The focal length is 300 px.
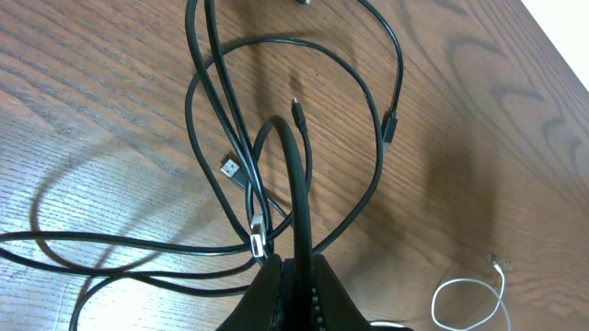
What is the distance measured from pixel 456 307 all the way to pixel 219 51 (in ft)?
1.601

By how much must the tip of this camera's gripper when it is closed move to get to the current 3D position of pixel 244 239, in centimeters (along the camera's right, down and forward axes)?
(-4.8, 3.6, 18.7)

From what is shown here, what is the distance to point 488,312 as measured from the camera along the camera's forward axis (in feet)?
1.627

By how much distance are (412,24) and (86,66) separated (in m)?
0.297

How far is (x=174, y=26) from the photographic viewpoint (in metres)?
0.223

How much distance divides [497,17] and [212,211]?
395mm

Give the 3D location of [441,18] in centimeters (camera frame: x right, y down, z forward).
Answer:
(15.7, -16.0, 32.2)

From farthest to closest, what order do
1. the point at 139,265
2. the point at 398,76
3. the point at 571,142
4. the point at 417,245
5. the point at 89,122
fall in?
the point at 571,142, the point at 417,245, the point at 398,76, the point at 139,265, the point at 89,122

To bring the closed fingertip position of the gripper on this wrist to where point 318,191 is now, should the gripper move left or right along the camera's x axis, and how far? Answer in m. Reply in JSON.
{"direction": "right", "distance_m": 0.024}

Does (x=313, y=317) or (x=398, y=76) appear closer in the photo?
(x=313, y=317)

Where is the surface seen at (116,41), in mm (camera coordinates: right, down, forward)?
(-128, -89, 211)

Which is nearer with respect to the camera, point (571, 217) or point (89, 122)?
point (89, 122)

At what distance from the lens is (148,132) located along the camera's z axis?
23.2cm

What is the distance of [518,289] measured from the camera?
0.520 m

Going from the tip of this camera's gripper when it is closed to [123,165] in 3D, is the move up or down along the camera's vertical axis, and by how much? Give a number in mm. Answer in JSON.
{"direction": "up", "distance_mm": 34}

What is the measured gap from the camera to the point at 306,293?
7.9 cm

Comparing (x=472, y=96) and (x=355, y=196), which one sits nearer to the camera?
(x=355, y=196)

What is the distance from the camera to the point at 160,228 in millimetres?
252

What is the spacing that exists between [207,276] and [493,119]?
0.399 meters

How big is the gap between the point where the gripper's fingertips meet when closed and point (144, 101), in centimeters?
19.3

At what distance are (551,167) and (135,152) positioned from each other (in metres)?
0.590

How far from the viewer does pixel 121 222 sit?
9.39 inches

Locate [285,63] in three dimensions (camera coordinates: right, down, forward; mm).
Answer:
(-10, -90, 264)

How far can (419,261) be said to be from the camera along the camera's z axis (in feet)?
1.298

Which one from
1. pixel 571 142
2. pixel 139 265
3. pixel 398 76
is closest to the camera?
pixel 139 265

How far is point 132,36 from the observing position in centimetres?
21.4

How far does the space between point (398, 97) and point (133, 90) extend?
0.254 m
